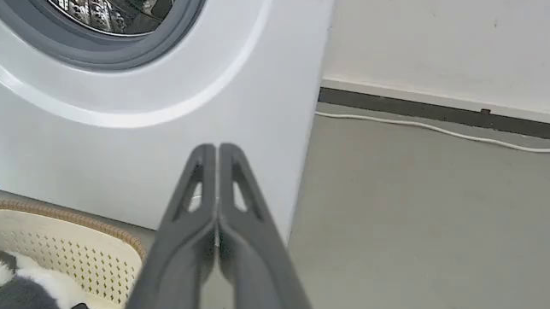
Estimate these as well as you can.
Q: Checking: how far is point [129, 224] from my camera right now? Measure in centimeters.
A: 70.7
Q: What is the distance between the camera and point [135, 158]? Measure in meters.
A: 0.584
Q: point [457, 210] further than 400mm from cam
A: yes
